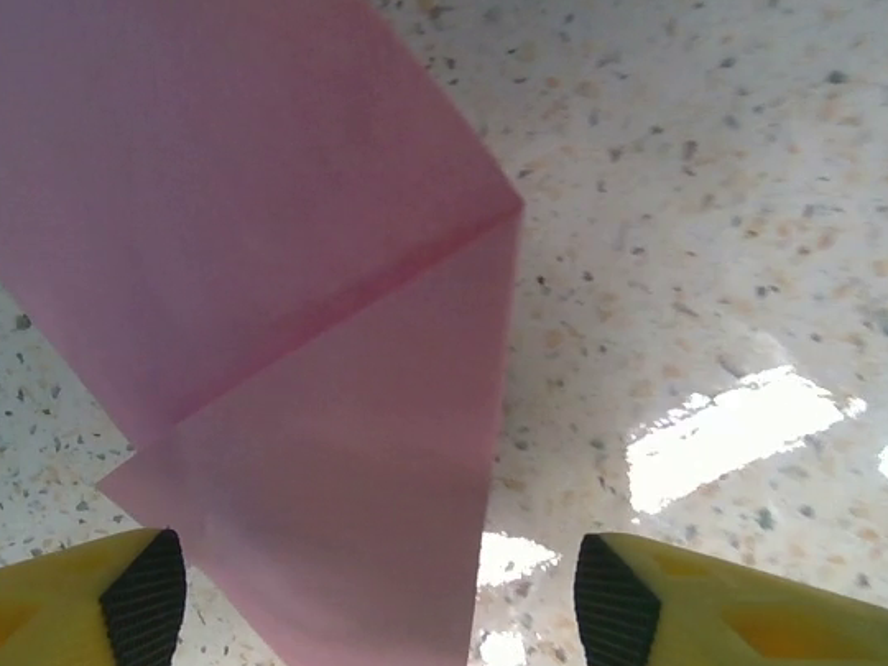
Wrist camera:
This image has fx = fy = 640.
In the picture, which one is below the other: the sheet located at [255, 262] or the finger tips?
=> The finger tips
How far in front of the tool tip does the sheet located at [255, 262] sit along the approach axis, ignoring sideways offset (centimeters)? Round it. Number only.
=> 5
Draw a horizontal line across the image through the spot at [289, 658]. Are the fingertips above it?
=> Yes
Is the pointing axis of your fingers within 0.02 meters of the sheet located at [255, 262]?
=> No
